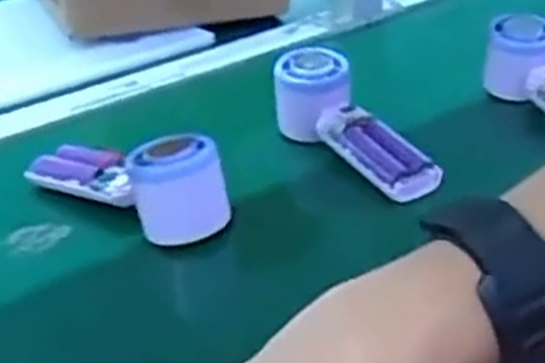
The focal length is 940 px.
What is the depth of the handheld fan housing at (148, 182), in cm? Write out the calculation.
Edges: (26, 179), (221, 161)
Real span ≈ 13.1 cm
Span in pixels = √((221 − 26)² + (179 − 161)²) = 196 px
Distance from the camera = focal length × real span ÷ span in pixels = 940 × 13.1 ÷ 196 = 62.8 cm
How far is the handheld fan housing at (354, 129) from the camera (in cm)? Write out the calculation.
Edges: (281, 54), (409, 202)
Real span ≈ 14.3 cm
Span in pixels = √((409 − 281)² + (202 − 54)²) = 196 px
Distance from the camera = focal length × real span ÷ span in pixels = 940 × 14.3 ÷ 196 = 68.6 cm
